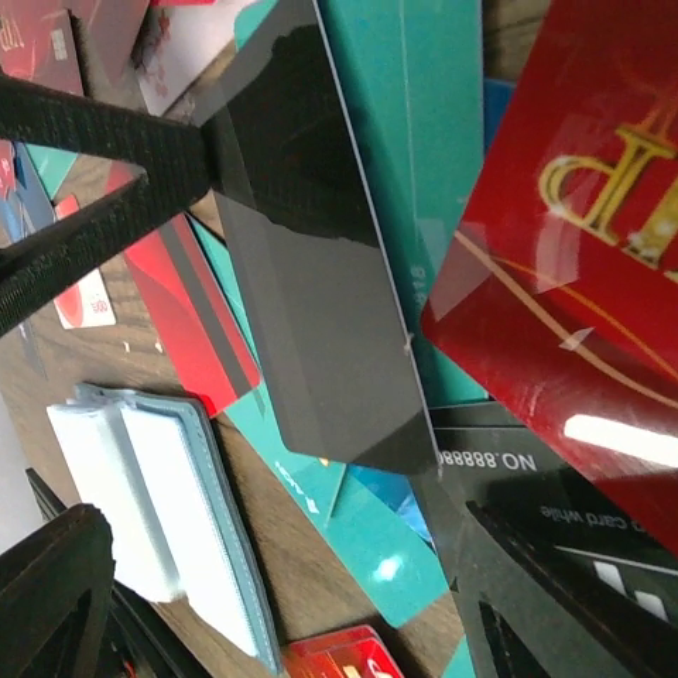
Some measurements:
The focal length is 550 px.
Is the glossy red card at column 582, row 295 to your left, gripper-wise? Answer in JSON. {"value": false}
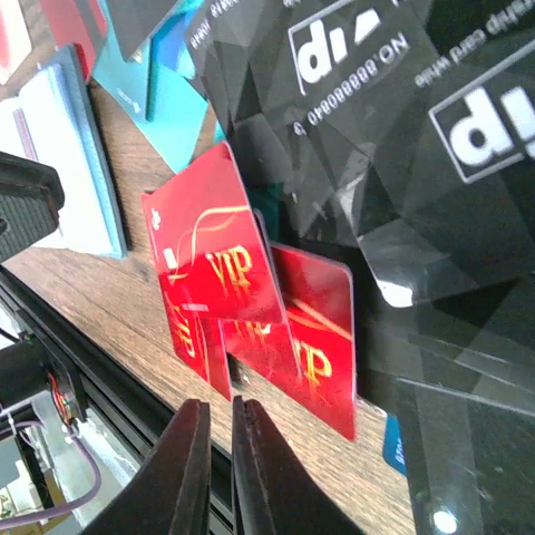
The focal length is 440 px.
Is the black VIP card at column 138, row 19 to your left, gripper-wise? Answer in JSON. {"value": true}
